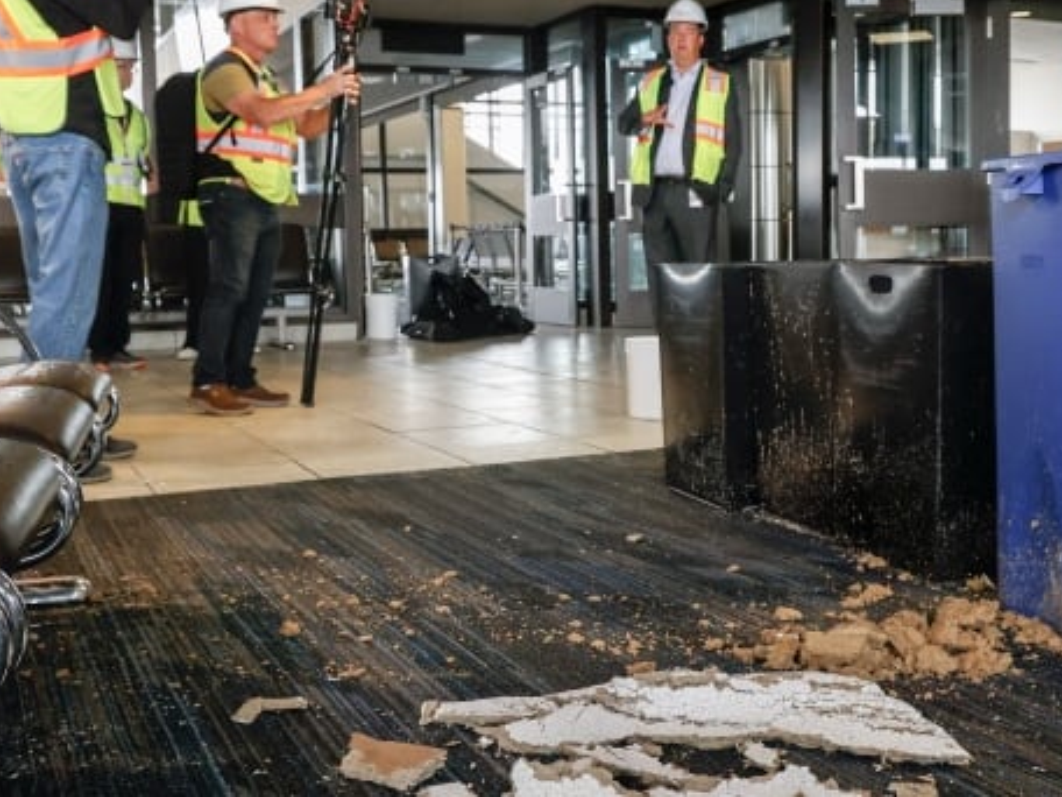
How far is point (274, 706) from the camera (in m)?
1.43
